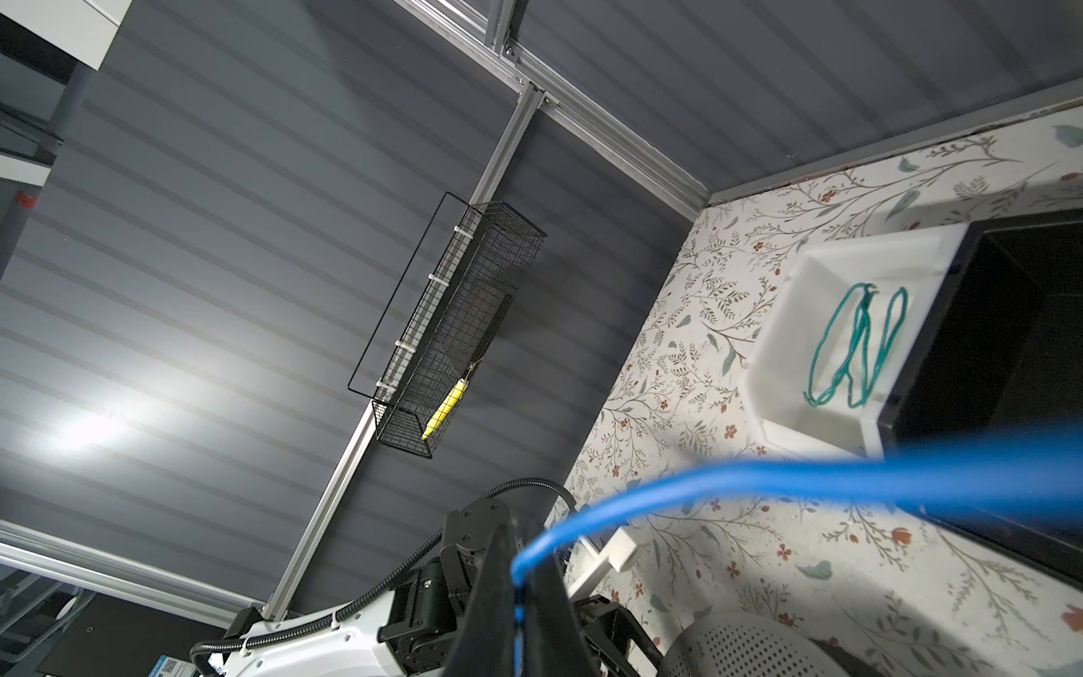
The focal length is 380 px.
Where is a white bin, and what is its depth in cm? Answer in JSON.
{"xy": [900, 259], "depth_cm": 29.2}
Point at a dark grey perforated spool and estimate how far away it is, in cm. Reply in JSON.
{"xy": [731, 645], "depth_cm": 28.0}
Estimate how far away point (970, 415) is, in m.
0.25
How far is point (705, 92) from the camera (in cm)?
52.8
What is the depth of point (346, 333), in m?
0.67
